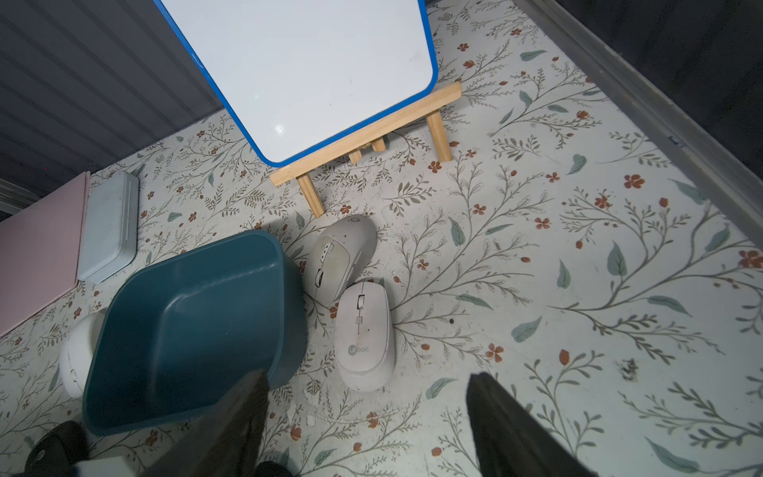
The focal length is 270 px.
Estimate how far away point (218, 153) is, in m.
0.498
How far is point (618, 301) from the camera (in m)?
0.233
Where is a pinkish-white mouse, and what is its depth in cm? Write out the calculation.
Location: (363, 334)
Edge pixels: (334, 336), (394, 336)
Span in pixels = 394 - 334 = 60 px
True span ≈ 5.9 cm
Distance from the camera = focal length · true span / span in pixels = 270 · 5.9 / 60 = 26.6 cm
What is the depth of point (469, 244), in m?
0.293
